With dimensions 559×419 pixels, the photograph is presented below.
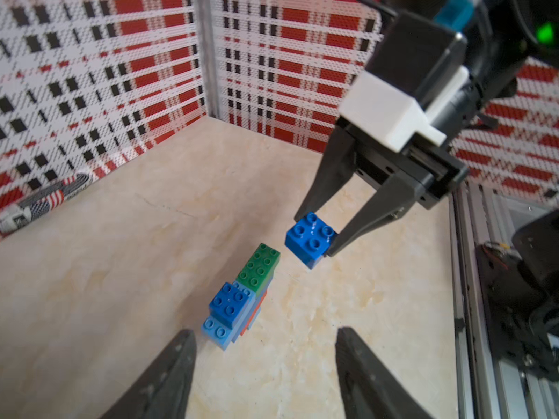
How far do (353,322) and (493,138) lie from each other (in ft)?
1.657

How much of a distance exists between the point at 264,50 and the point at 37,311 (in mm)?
686

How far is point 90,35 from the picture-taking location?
419 millimetres

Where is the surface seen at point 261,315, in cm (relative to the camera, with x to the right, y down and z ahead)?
(-2.8, 14.4, 34.2)

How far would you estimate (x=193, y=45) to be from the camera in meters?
0.637

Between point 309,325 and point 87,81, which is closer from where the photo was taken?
point 309,325

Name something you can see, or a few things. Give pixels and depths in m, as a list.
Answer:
- heart (241, 298): 0.252 m
- green brick (261, 267): 0.303 m

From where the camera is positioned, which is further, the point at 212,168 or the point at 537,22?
the point at 212,168

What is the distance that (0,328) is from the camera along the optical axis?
11.34 inches

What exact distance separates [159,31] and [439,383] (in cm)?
81.0

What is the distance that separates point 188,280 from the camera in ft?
1.191

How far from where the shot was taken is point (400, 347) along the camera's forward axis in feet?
1.107

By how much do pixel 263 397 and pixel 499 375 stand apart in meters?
0.307

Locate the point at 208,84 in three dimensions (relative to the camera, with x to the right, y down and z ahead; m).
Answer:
(-0.226, -0.369, 0.726)

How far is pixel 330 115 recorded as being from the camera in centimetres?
65.3

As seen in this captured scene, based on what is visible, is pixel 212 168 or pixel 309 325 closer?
pixel 309 325

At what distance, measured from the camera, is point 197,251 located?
1.311 feet

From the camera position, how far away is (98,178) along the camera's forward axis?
514 millimetres
